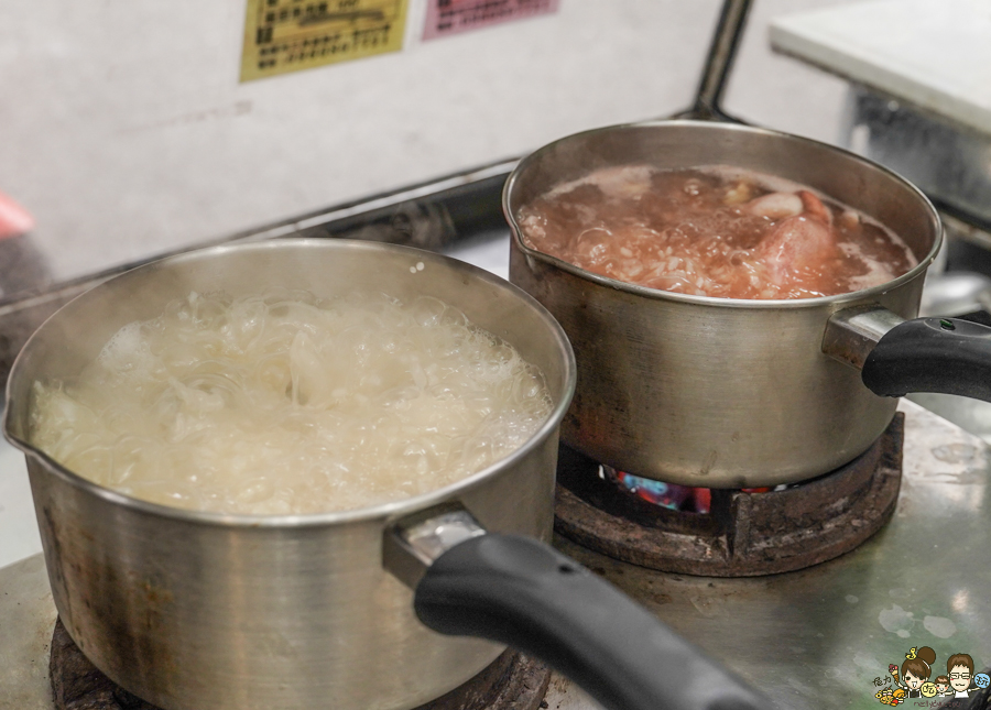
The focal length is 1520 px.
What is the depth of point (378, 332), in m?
0.64
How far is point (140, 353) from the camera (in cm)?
61.5
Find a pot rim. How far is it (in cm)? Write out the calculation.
Pixel: (723, 301)
Edges: (502, 205), (942, 244)
Size in the image = sqrt((942 - 502)**2 + (244 - 205)**2) = 442 px
Physical size ~ 17.6 cm
Depth = focal length * physical size / size in the image = 1520 * 17.6 / 442 = 60.5 cm
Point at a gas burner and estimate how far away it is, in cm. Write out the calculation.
Pixel: (732, 515)
Edges: (554, 528), (894, 505)
Size in the image = sqrt((894 - 554)**2 + (528 - 505)**2) = 341 px
Physical size ~ 15.2 cm
Depth = focal length * physical size / size in the image = 1520 * 15.2 / 341 = 67.8 cm
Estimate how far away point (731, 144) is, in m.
0.78
